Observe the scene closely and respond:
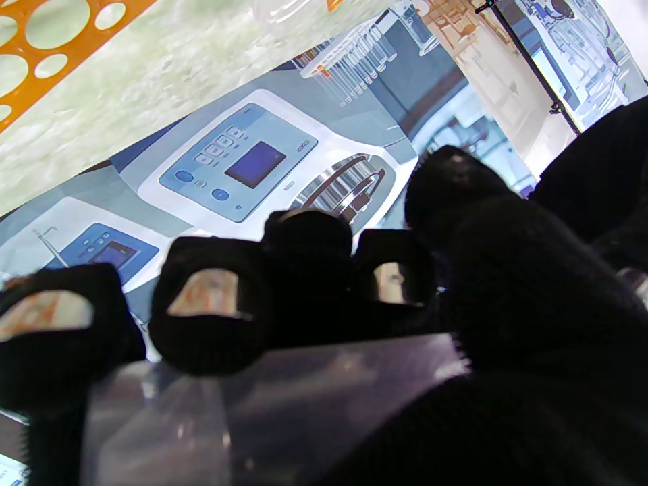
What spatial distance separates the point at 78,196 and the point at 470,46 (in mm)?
2603

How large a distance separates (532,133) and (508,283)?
112.08 inches

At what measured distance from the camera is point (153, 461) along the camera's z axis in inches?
2.48

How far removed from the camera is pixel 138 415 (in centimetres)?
6.4

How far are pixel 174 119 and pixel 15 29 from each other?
372 millimetres

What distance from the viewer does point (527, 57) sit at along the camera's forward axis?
1.484 metres

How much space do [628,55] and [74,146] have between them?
3156 mm

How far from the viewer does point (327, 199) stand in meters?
0.814

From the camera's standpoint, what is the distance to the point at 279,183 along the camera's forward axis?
75.5 cm

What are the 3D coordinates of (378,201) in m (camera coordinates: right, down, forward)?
(0.128, -0.101, 0.915)

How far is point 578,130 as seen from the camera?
1.518 meters

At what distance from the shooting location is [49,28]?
142 mm

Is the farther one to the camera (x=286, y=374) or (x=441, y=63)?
(x=441, y=63)

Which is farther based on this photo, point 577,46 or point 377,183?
point 577,46

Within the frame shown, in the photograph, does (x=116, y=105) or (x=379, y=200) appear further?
(x=379, y=200)

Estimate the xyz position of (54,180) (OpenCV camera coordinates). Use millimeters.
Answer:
(-298, -69, 375)

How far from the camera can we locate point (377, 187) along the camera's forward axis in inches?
36.76

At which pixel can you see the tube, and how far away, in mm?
(271, 404), 71 mm
